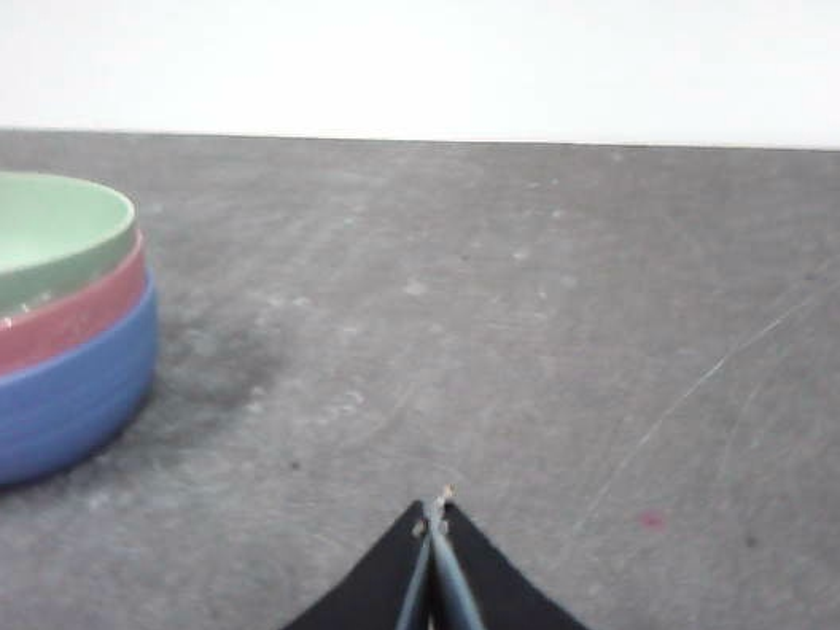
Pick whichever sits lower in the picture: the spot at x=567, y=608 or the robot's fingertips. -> the spot at x=567, y=608
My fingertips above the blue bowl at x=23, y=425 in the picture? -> no
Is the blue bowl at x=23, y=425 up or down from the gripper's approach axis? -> down
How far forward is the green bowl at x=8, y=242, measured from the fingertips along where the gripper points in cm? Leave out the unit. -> 25.9
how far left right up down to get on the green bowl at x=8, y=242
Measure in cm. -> left by 21.9; up by 0.4
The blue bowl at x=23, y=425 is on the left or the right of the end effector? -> left
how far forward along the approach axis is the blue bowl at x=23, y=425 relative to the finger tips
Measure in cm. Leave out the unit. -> 14.3
